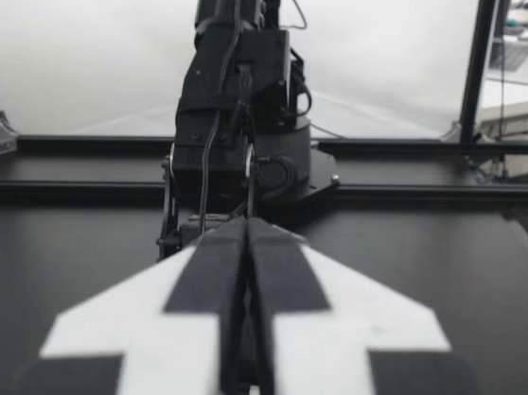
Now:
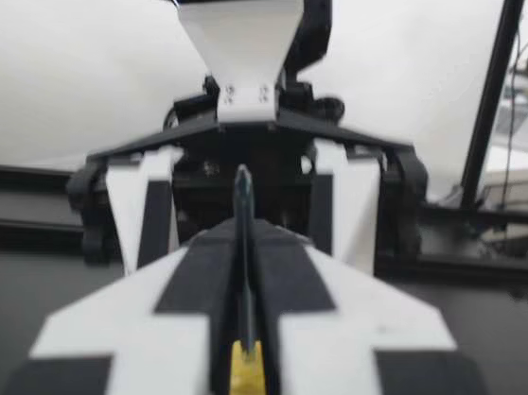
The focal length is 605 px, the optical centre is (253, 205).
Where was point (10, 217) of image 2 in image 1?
[61, 180]
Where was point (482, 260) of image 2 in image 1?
[480, 187]
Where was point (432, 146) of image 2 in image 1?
[432, 88]
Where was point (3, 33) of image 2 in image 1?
[36, 16]
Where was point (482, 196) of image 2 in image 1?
[479, 130]
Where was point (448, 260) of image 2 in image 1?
[446, 189]
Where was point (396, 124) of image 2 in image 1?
[397, 70]
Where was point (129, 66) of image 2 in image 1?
[150, 36]
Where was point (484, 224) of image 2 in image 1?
[483, 157]
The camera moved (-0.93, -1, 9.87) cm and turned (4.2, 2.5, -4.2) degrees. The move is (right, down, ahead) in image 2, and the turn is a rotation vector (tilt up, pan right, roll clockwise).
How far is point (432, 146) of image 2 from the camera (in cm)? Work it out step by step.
Same point in image 1: (432, 88)
Lens distortion: small
Without the rotation = (432, 88) rotated by (-4.2, -2.5, 4.2) degrees = (408, 147)
Shift in x = 408 - 432 = -24 px
Pixels from centre = 408 - 253 = 155 px
Depth = (focal length × move right - pixels from centre × move ahead) / shift = (605 × (-0.93) - 155 × 9.87) / (-24) = (-562.65 - 1529.85) / (-24) = -2092.5 / (-24) = 87.2 cm
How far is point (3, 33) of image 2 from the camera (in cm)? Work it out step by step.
Same point in image 1: (36, 16)
Lens distortion: small
Without the rotation = (36, 16) rotated by (-4.2, -2.5, 4.2) degrees = (24, 45)
Shift in x = 24 - 3 = 21 px
Pixels from centre = 24 - 253 = -229 px
Depth = (focal length × move right - pixels from centre × move ahead) / shift = (605 × (-0.93) - (-229) × 9.87) / 21 = (-562.65 - (-2260.23)) / 21 = 1697.58 / 21 = 80.8 cm
